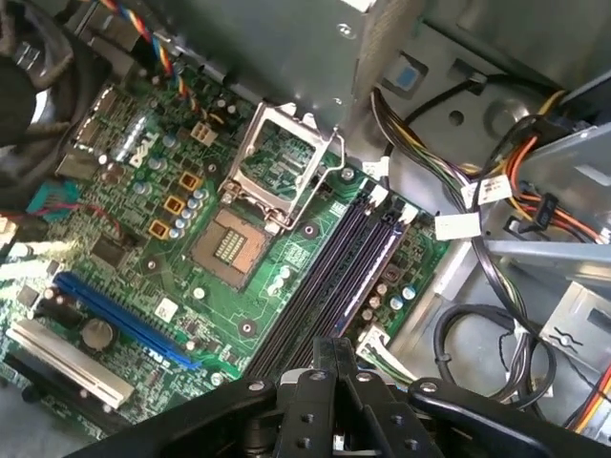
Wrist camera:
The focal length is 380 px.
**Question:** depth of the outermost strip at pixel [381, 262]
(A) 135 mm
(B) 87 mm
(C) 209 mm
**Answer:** (C)

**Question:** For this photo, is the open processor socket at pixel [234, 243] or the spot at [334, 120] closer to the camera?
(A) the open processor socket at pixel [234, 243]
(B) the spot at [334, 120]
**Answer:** (B)

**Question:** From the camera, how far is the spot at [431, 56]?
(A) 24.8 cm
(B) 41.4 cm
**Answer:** (A)

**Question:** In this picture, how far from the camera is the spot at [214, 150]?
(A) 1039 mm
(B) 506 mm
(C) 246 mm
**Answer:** (C)

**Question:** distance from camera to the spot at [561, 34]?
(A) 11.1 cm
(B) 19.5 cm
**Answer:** (B)

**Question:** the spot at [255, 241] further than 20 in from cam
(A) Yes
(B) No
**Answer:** (B)

